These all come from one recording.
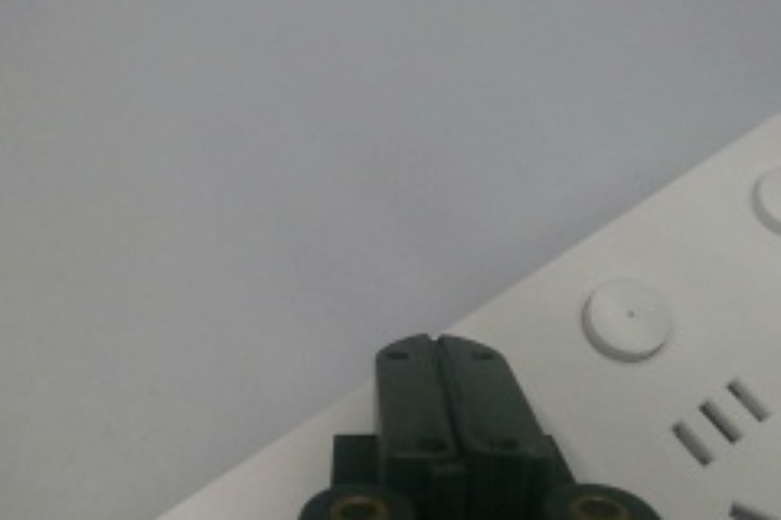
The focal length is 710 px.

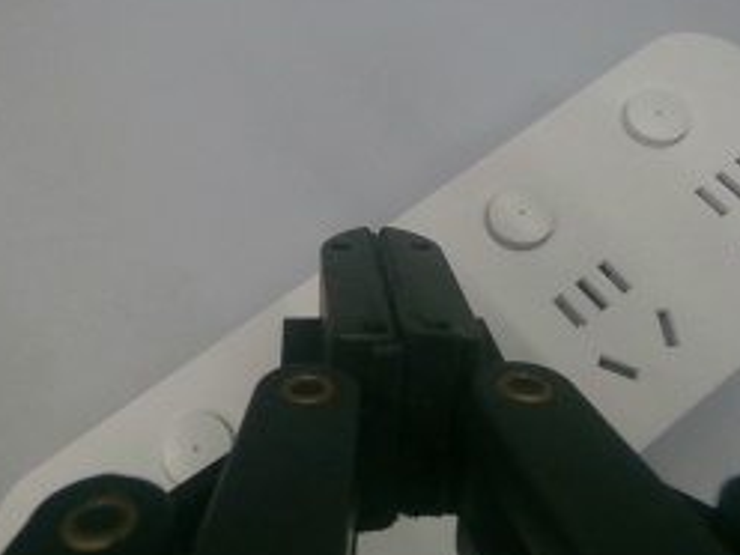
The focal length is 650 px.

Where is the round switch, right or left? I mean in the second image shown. Left
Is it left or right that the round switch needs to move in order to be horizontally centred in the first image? Left
